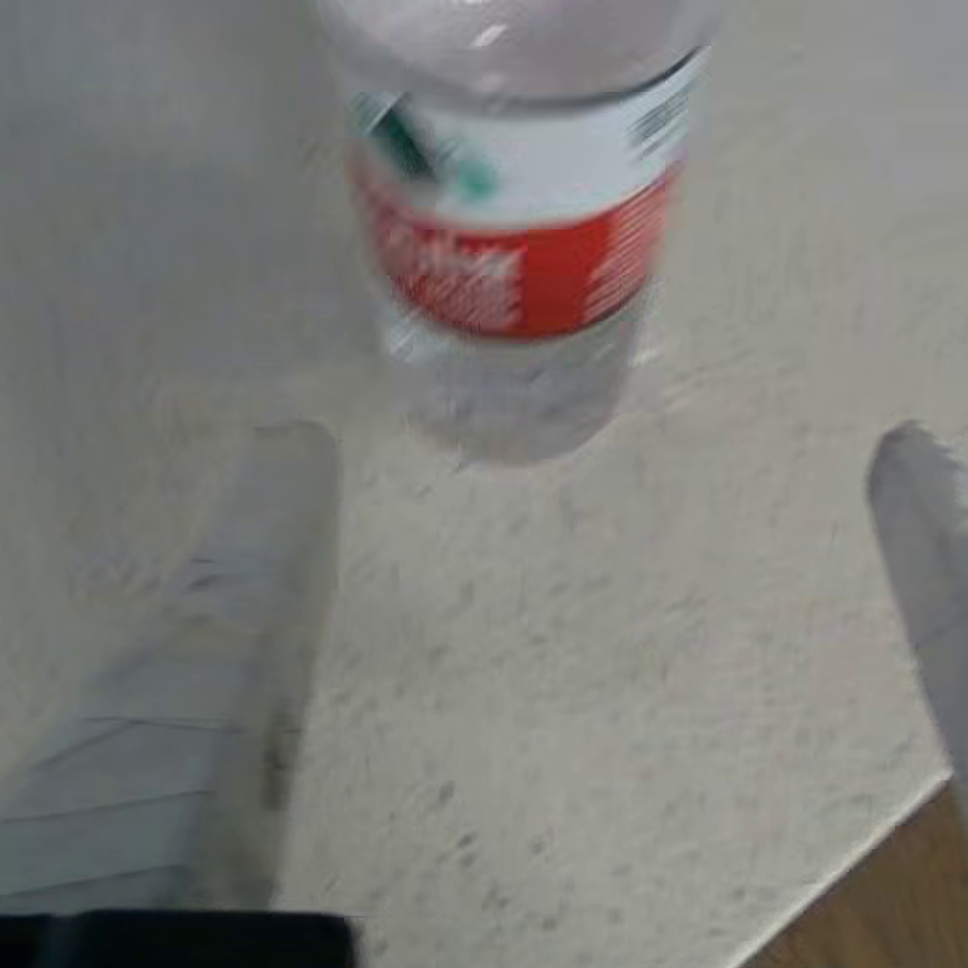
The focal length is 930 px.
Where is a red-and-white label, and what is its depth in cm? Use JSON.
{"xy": [511, 202], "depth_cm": 14.6}
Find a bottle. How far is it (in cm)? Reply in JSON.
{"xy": [511, 95], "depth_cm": 12.9}
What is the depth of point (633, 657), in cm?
21.7
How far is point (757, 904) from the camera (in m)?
0.195
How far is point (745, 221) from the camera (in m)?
0.275
